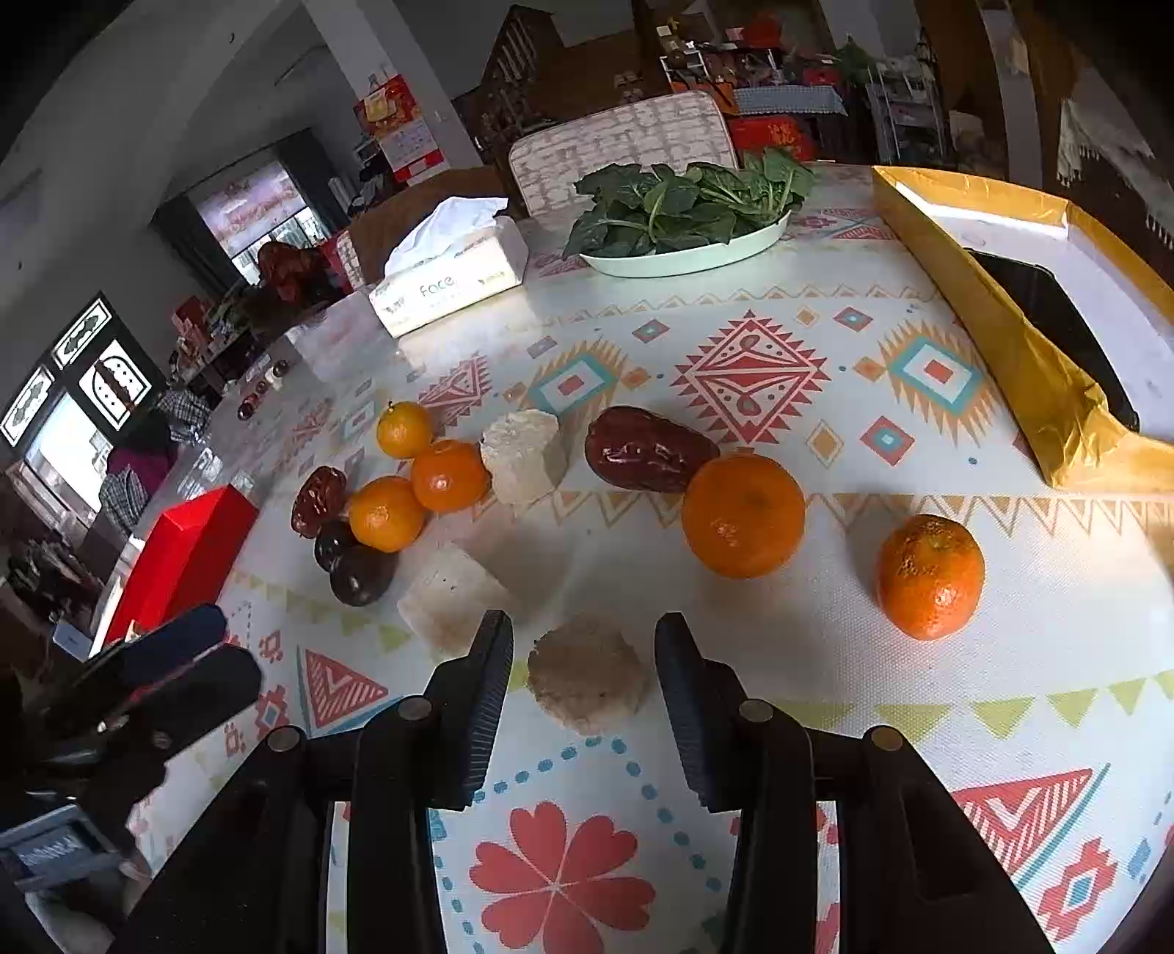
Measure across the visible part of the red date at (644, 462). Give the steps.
Physical size ≈ 2.7 cm
Opposite edges: (633, 490), (663, 417)
Size in pixels = sqrt((663 - 633)^2 + (490 - 417)^2) = 79 px
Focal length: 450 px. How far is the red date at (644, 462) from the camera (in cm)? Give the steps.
Depth = focal length * physical size / size in pixels = 450 * 2.7 / 79 = 15.4 cm
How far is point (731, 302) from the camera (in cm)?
23.3
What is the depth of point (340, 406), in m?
0.355
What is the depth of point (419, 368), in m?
0.330
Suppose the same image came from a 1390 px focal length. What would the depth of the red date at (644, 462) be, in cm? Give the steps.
Depth = focal length * physical size / size in pixels = 1390 * 2.7 / 79 = 47.5 cm
